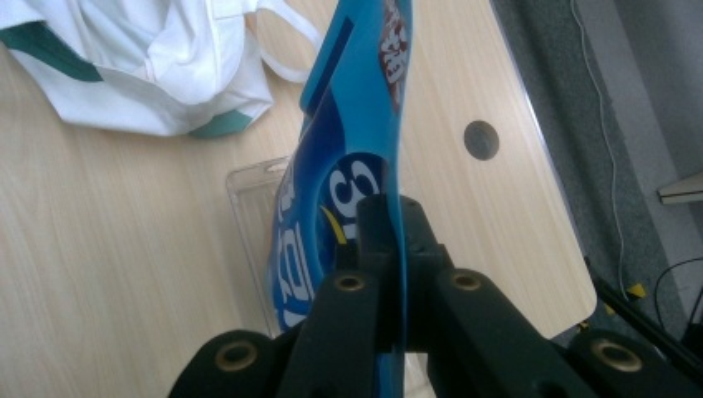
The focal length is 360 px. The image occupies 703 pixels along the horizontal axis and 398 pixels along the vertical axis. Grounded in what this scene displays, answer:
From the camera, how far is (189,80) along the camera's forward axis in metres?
0.304

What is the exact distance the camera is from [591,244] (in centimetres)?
128.3

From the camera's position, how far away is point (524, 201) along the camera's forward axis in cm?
44.0

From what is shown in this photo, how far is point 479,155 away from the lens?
431 millimetres

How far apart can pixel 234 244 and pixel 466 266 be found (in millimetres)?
253

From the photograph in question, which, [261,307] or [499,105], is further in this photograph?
[499,105]

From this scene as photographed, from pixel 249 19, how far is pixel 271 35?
0.026 m

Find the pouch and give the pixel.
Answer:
(345,150)

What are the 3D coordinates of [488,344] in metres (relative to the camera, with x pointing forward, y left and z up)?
(0.054, -0.021, -0.022)

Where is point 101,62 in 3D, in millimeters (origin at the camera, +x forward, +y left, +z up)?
(310, 216, 119)

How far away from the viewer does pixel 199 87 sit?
294mm

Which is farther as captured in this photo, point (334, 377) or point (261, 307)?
point (261, 307)

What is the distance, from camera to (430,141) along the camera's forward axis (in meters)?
0.415

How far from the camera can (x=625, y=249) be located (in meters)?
1.320

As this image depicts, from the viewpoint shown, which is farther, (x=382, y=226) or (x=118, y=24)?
(x=118, y=24)

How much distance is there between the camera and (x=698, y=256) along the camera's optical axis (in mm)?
1409

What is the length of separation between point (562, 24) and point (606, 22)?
21.9 cm

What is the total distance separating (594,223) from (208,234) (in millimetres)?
1401
